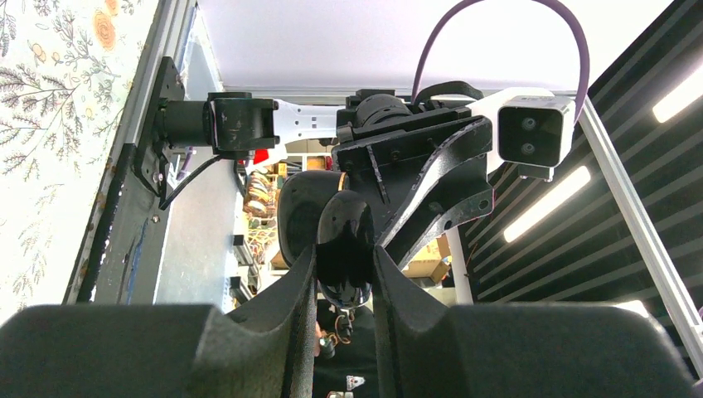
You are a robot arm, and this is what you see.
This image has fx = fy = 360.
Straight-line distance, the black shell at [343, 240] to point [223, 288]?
73.5 cm
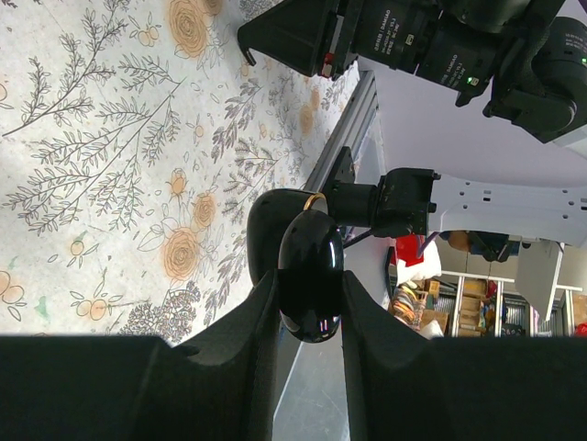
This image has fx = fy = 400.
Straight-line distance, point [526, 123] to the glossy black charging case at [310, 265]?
26.2 cm
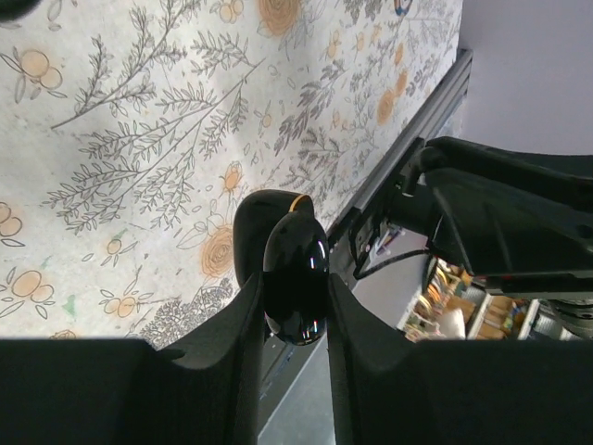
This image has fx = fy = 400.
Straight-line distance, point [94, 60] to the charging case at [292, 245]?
12.2 cm
